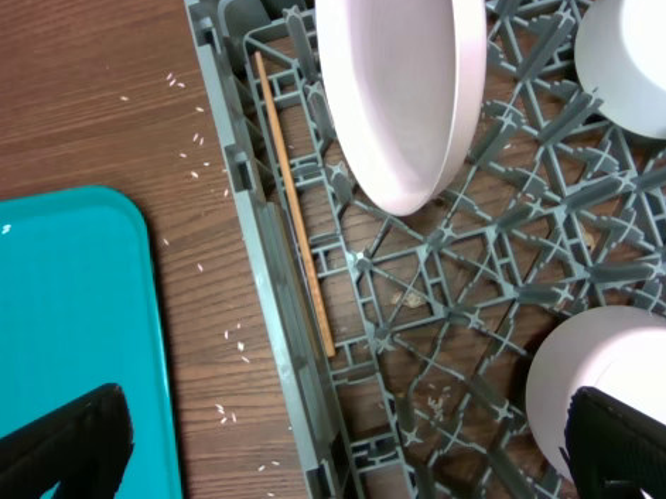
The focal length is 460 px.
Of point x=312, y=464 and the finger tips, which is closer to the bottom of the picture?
point x=312, y=464

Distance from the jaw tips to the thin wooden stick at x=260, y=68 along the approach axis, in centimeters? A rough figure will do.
31

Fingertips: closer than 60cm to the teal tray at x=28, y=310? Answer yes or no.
yes

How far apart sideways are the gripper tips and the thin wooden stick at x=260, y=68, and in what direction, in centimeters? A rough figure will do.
left 7

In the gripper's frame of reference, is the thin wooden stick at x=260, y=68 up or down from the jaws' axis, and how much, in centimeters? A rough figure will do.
up 5

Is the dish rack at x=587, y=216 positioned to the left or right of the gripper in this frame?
right

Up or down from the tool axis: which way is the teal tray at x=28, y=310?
down

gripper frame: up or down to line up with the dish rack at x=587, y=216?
down

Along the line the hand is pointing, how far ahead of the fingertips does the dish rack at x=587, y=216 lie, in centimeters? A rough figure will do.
24

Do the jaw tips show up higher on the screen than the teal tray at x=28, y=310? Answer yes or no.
no

